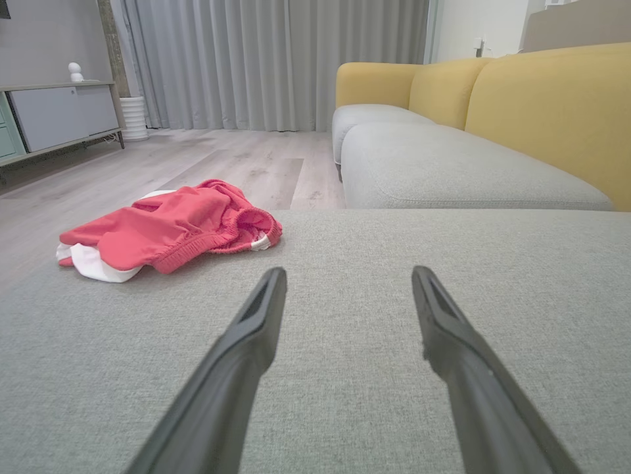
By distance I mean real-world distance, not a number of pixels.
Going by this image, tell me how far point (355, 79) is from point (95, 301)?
9.134 feet

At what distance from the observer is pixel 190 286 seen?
0.298 metres

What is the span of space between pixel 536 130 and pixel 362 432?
47.07 inches

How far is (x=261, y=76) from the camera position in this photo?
11.347 ft

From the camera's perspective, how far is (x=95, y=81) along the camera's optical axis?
2377mm

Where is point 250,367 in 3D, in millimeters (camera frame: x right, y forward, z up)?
(-15, 76, -31)

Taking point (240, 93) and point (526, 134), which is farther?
point (240, 93)

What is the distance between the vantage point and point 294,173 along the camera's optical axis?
2074 mm

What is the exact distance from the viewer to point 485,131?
1.374 m

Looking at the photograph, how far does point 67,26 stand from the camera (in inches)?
100.00

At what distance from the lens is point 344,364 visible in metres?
0.211

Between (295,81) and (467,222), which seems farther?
(295,81)

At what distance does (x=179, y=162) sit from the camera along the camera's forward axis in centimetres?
230.8

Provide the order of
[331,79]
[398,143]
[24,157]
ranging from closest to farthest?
[398,143] → [24,157] → [331,79]

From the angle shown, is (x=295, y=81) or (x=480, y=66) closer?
(x=480, y=66)

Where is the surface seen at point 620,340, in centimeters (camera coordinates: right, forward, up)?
(22.8, 21.0, -7.7)

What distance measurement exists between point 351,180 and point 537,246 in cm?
77.5

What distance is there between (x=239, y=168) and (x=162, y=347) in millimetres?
2053

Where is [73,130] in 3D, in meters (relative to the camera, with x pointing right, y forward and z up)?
(-1.547, 2.196, 0.686)

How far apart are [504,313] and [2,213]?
2.011 m

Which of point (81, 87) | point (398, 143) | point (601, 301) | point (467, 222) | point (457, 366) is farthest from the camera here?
point (81, 87)

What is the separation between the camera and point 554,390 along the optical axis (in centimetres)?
18.3

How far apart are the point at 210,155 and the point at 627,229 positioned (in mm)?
2550
